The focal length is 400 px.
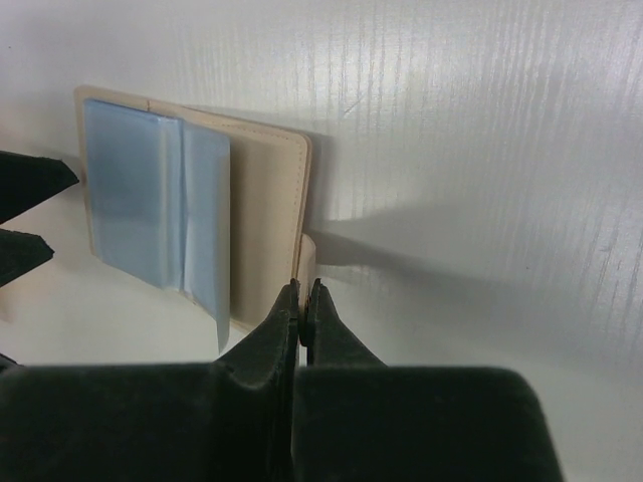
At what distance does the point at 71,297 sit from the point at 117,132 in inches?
6.10

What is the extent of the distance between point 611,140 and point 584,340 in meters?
0.069

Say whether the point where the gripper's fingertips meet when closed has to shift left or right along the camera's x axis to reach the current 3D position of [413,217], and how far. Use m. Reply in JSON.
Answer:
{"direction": "right", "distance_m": 0.041}

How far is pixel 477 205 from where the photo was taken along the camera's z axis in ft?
0.464

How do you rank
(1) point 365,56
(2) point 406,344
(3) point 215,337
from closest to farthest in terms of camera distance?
1. (1) point 365,56
2. (2) point 406,344
3. (3) point 215,337

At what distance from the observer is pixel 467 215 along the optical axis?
0.144m

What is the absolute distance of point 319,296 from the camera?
13.0 cm

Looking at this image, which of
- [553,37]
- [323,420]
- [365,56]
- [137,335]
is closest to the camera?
[323,420]

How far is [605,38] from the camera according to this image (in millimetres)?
112

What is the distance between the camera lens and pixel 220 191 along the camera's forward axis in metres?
0.179

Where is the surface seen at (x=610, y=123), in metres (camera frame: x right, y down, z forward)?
(0.086, -0.036, 0.117)

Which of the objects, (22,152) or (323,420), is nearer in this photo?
(323,420)

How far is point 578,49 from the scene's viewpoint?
4.56 inches

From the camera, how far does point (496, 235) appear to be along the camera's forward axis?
14.1cm

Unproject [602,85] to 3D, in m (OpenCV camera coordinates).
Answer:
(0.083, -0.047, 0.116)

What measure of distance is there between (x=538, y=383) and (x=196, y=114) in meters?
0.186

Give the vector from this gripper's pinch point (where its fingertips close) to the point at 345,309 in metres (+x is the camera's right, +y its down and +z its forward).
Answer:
(0.016, 0.011, 0.032)

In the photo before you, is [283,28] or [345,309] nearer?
[283,28]

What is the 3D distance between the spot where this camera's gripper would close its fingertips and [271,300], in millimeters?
50

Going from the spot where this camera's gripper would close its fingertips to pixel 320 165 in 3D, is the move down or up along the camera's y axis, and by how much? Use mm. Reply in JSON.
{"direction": "up", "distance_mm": 52}

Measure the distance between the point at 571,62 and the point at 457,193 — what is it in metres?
0.052

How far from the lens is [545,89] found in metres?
0.122

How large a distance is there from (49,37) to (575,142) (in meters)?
0.271

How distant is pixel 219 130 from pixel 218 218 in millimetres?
41

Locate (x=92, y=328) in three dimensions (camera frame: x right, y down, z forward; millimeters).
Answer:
(-173, 64, 292)

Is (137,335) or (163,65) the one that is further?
(137,335)

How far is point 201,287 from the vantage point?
0.206 m
